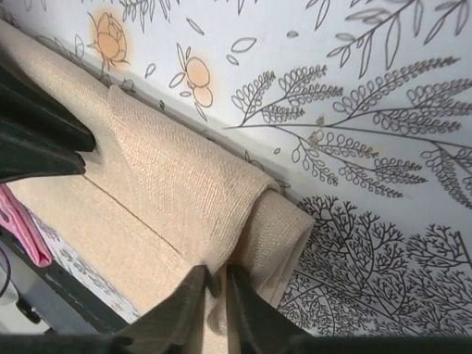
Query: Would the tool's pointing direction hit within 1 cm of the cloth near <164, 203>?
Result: no
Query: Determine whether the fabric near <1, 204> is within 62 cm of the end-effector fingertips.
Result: yes
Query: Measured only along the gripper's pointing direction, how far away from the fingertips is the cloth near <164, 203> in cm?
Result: Moving straight along its axis, the tool tip reaches the level of the cloth near <164, 203> after 2.3 cm.
